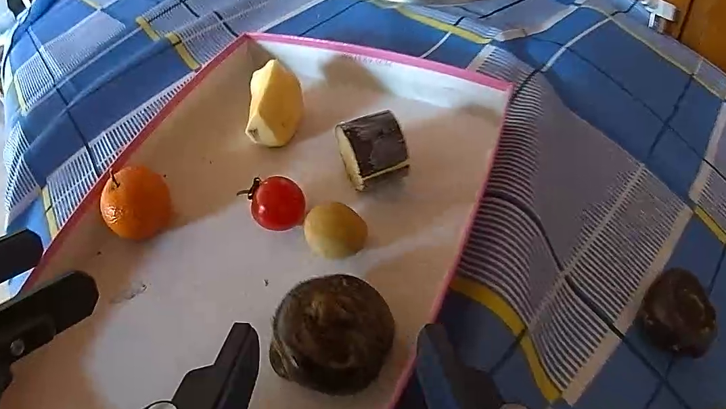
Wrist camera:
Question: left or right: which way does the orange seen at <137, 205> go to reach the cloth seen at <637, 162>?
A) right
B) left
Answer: A

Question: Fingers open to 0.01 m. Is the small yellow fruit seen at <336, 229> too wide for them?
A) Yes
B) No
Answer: A

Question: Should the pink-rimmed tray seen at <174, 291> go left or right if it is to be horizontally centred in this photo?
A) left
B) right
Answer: B

